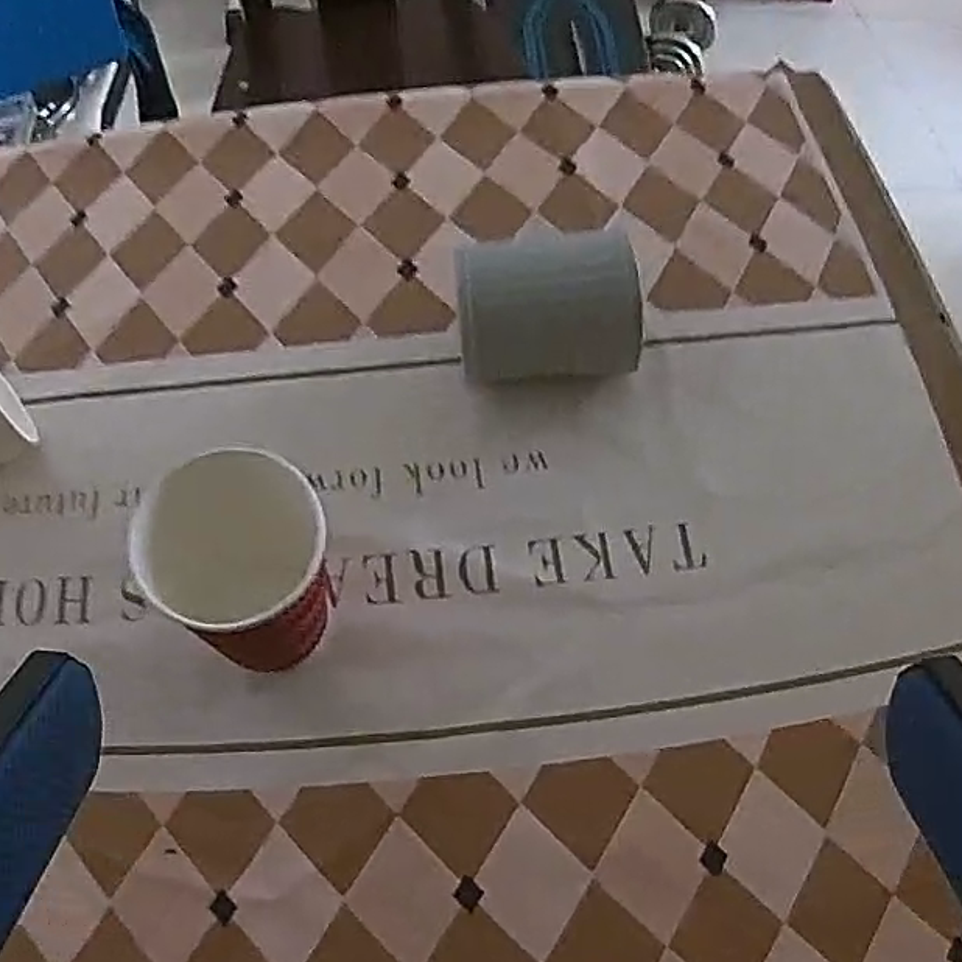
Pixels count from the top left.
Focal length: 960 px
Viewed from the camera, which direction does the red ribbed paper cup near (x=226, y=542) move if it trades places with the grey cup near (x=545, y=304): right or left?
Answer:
Right
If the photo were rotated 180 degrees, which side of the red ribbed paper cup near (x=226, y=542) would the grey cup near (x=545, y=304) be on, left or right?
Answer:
Left
